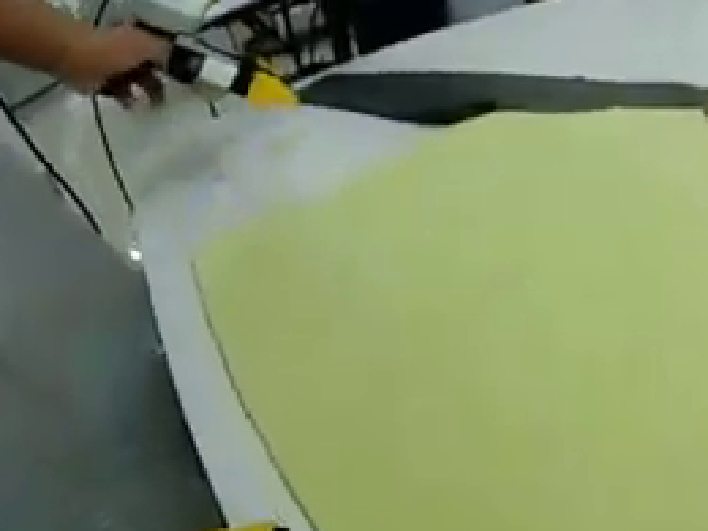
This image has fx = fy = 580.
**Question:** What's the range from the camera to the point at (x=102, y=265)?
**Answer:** 16.0 inches

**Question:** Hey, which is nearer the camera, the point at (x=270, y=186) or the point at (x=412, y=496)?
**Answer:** the point at (x=412, y=496)

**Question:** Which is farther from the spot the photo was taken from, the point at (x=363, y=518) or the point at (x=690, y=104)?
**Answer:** the point at (x=690, y=104)

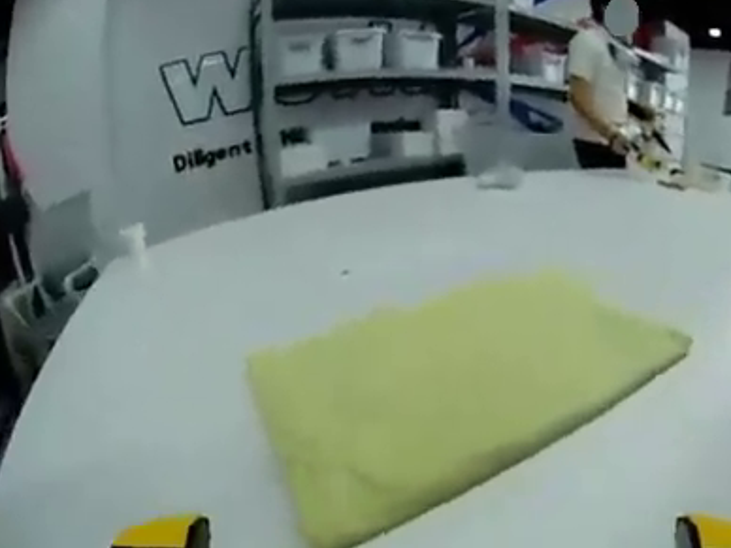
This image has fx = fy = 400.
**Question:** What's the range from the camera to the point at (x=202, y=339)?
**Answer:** 16.8 inches

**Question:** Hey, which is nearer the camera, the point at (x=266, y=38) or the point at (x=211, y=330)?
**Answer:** the point at (x=211, y=330)

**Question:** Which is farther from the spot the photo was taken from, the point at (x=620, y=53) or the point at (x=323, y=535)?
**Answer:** the point at (x=620, y=53)

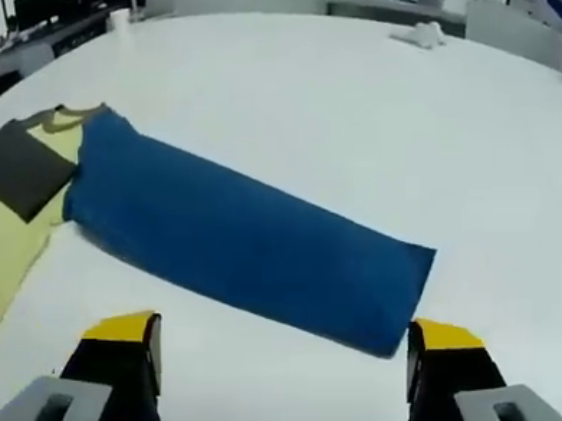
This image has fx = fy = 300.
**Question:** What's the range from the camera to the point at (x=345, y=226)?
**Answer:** 8.9 inches

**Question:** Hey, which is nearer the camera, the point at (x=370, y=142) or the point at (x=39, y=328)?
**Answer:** the point at (x=39, y=328)

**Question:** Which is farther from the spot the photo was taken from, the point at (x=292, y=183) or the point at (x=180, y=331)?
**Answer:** the point at (x=292, y=183)

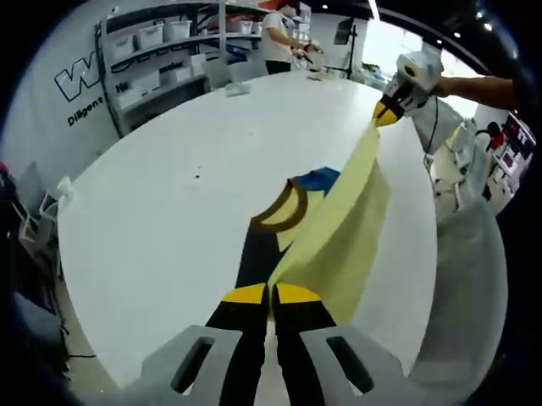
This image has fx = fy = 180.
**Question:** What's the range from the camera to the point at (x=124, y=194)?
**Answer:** 13.9 inches

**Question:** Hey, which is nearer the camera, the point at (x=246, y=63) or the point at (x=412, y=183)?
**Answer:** the point at (x=412, y=183)

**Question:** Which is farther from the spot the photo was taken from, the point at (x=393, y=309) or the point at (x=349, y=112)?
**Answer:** the point at (x=349, y=112)

